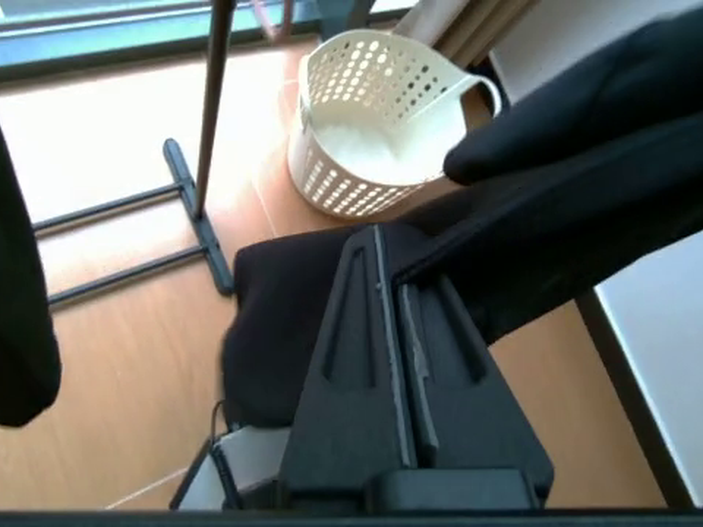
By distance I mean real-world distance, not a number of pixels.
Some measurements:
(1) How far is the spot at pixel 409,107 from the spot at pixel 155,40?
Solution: 26 inches
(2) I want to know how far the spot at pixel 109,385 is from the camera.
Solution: 40 inches
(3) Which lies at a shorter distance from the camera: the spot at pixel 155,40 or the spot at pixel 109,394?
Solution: The spot at pixel 109,394
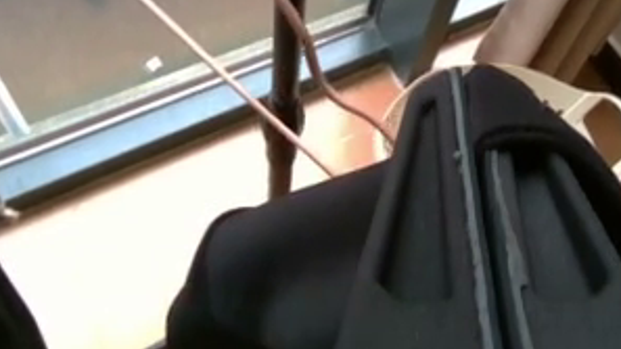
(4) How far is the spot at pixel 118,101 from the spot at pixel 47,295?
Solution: 15 inches
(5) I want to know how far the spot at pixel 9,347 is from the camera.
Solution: 16 inches
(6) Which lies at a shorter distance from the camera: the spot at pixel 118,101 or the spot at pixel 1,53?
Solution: The spot at pixel 1,53
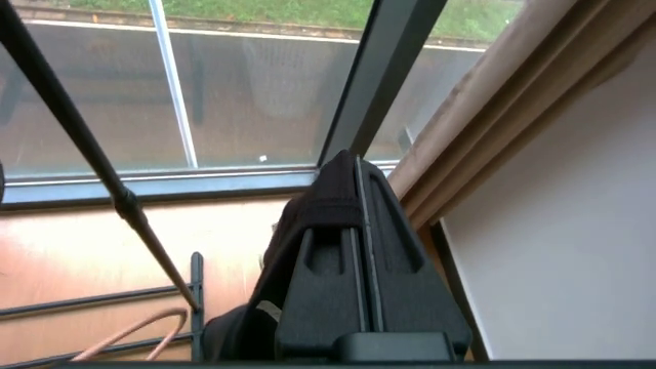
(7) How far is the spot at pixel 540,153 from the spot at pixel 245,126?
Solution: 37 inches
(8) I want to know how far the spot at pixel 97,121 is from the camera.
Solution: 41 inches
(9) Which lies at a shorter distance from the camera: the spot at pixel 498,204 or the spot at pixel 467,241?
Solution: The spot at pixel 498,204
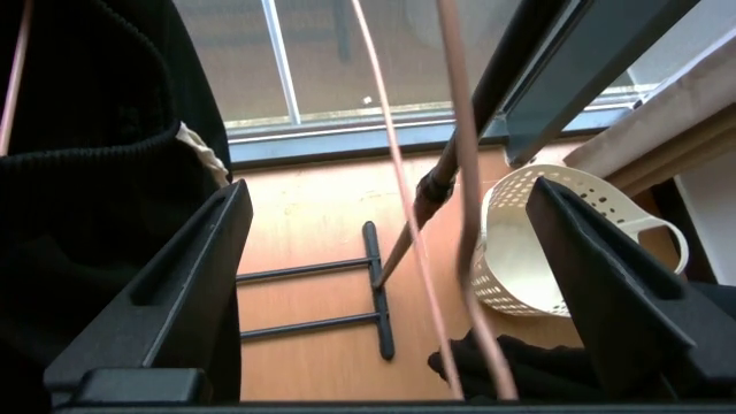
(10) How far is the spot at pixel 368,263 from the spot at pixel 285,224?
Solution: 11 inches
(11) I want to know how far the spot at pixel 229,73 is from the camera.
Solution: 38 inches
